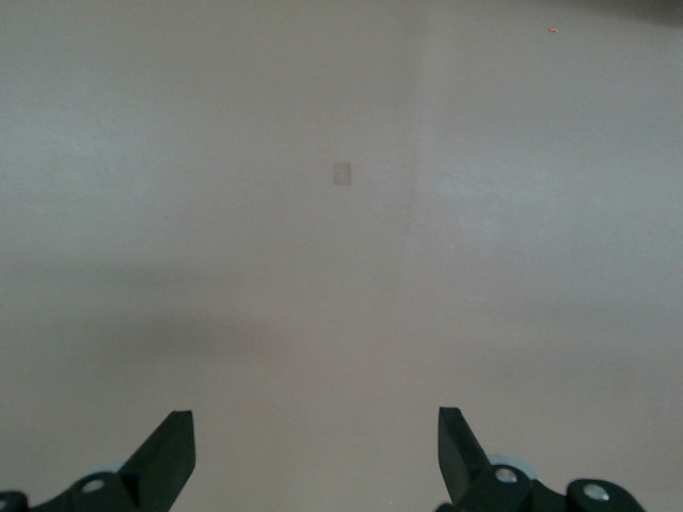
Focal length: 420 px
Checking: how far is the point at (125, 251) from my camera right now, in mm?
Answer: 540 millimeters
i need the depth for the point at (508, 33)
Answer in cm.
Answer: 54.1 centimeters
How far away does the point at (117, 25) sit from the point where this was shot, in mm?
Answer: 511 millimeters
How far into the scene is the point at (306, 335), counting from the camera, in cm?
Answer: 56.7 centimeters
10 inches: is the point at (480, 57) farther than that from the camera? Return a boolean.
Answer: True
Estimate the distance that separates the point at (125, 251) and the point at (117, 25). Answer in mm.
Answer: 283 millimeters
